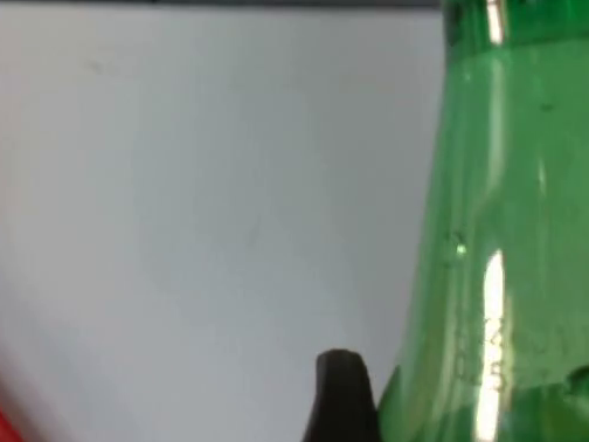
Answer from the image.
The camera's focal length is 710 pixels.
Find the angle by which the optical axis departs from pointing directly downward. About 12 degrees
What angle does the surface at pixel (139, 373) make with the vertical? About 90 degrees
